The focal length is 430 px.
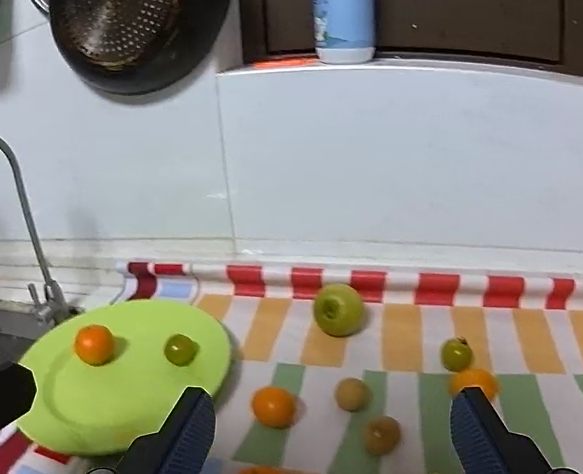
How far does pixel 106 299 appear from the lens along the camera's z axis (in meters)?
0.512

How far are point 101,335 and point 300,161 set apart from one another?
0.261 metres

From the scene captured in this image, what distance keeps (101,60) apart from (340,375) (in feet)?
1.279

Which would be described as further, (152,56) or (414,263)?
(414,263)

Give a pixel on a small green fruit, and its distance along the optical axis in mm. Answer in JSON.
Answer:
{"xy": [180, 350], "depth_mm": 367}

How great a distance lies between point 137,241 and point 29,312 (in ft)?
0.662

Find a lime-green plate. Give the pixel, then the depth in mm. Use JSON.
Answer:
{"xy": [102, 405], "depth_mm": 327}

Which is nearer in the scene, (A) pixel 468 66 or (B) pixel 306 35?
(A) pixel 468 66

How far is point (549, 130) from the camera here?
1.185 feet

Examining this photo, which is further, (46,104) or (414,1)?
(46,104)

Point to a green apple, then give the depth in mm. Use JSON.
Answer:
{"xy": [340, 310], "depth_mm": 388}

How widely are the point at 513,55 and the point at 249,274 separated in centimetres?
38.3

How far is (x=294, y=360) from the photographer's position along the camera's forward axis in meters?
0.377

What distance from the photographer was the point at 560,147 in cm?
36.4

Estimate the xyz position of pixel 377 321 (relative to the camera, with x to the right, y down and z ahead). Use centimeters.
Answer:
(8.7, 8.5, 42.2)

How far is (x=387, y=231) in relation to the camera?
1.460 feet

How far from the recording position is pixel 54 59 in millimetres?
444

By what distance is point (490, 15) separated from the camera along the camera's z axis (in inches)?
15.30

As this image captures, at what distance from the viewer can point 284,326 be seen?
430 millimetres

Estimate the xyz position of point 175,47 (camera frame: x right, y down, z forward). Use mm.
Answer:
(-115, -185, 382)
